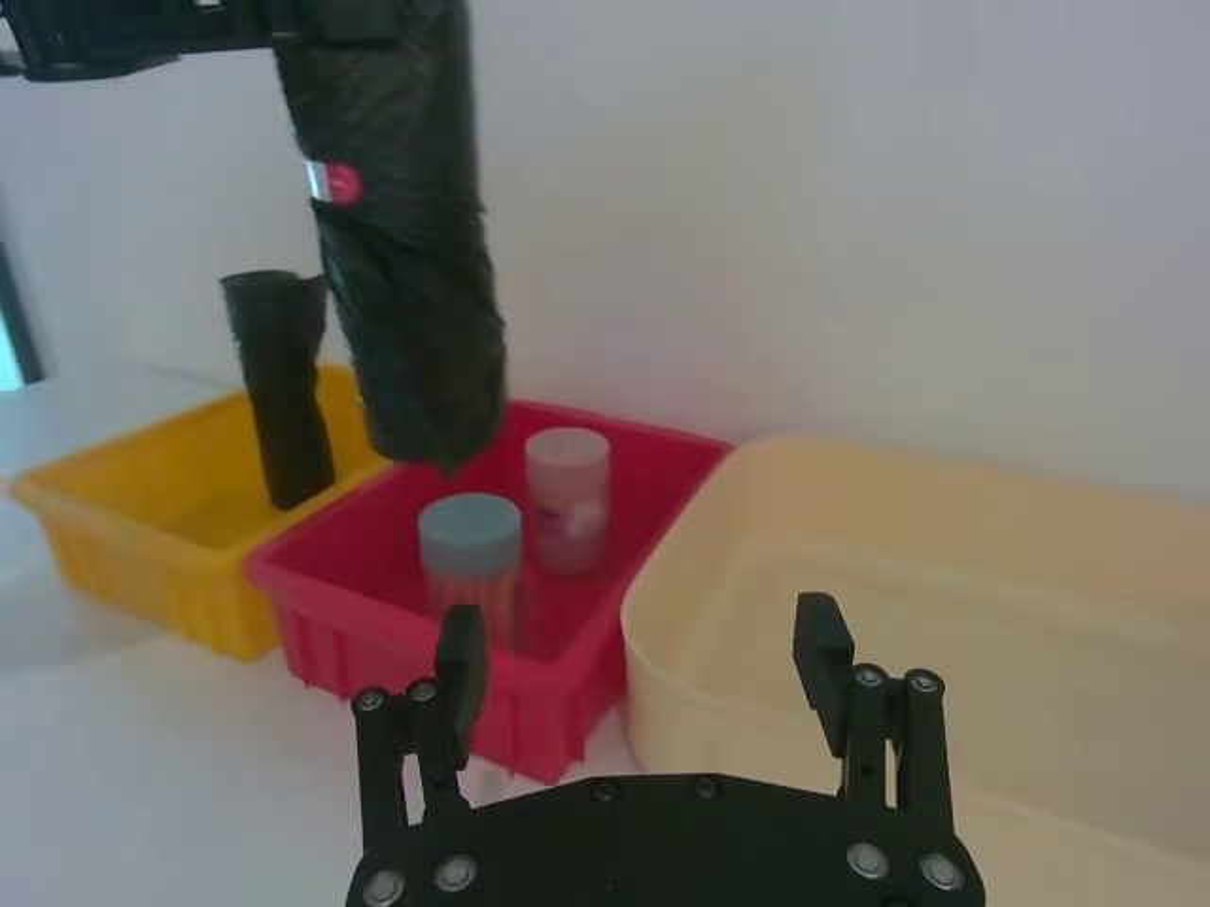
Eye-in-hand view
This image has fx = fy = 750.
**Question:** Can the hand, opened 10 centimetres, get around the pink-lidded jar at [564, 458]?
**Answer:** Yes

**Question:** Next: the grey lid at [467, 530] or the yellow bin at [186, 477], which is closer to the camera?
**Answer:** The grey lid

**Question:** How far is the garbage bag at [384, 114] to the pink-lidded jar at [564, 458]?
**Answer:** 25.9 centimetres

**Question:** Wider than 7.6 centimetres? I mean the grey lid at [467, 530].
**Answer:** No

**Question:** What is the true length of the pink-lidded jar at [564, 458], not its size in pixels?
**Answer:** 8.8 centimetres

